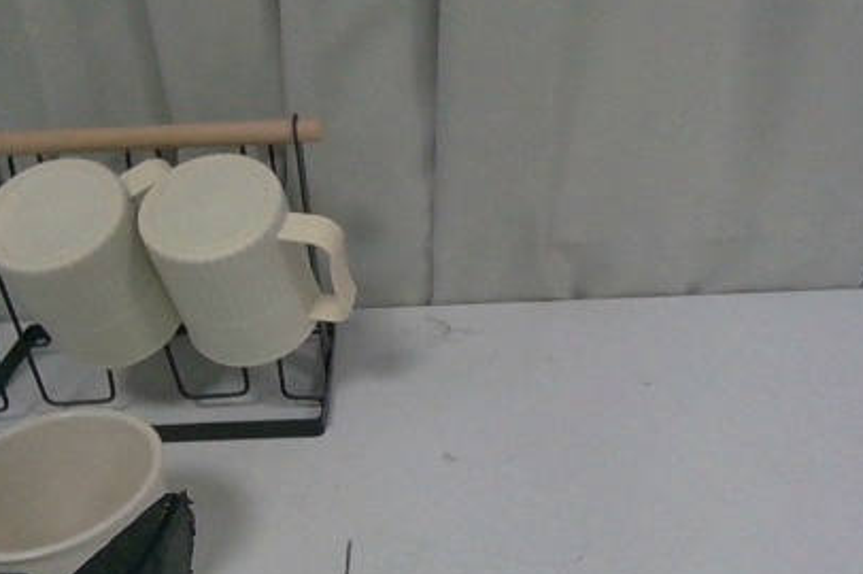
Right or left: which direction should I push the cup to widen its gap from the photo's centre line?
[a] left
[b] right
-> a
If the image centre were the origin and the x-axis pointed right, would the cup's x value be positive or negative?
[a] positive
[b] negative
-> b
